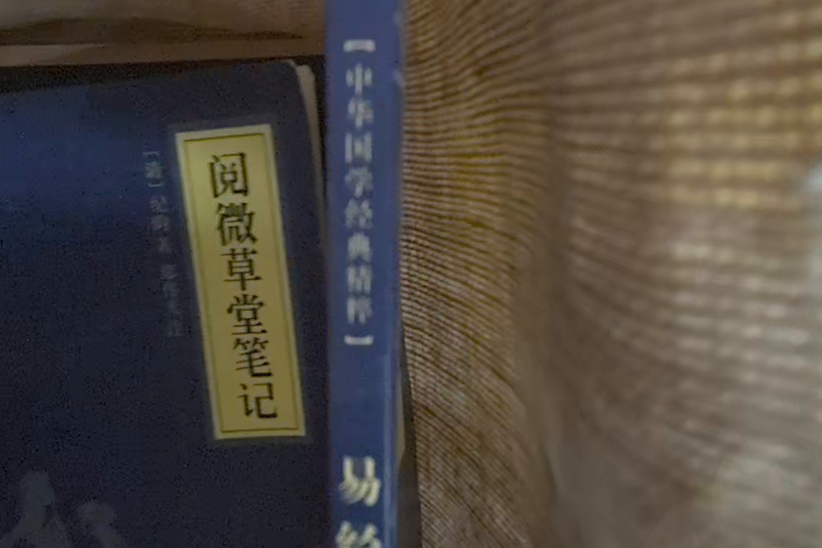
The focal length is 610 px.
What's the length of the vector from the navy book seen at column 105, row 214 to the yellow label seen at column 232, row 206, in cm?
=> 3.7 cm.
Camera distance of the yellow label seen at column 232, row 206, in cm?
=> 18.4 cm.
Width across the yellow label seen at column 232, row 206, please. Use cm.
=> 2.8 cm.
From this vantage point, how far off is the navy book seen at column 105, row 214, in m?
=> 0.181 m.
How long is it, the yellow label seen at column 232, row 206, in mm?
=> 90 mm.
